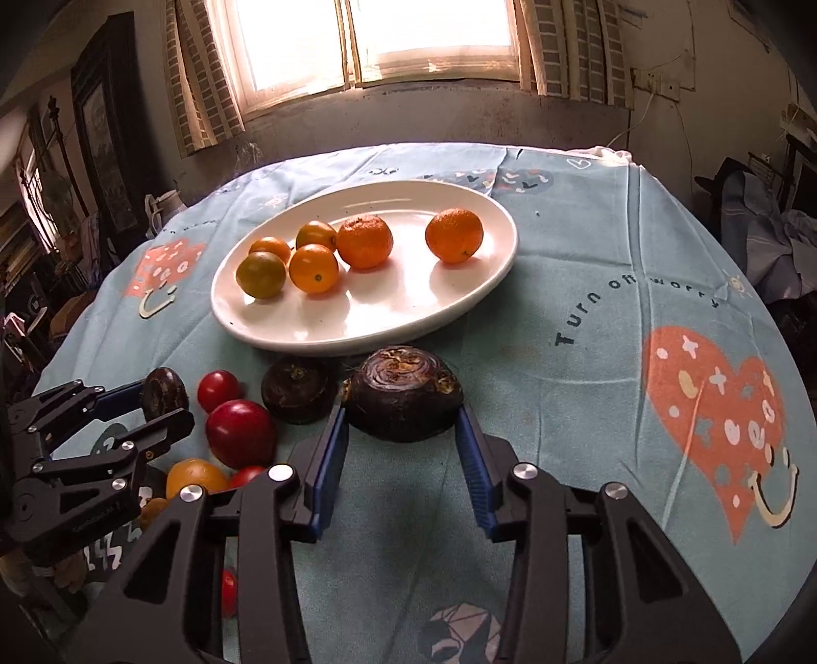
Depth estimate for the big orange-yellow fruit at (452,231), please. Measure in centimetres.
Approx. 22 centimetres

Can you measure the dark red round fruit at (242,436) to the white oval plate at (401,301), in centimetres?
Approx. 14 centimetres

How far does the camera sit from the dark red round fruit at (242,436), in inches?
Approx. 5 inches

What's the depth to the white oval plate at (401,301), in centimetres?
Approx. 22 centimetres

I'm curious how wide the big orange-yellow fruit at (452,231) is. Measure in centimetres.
Approx. 4 centimetres

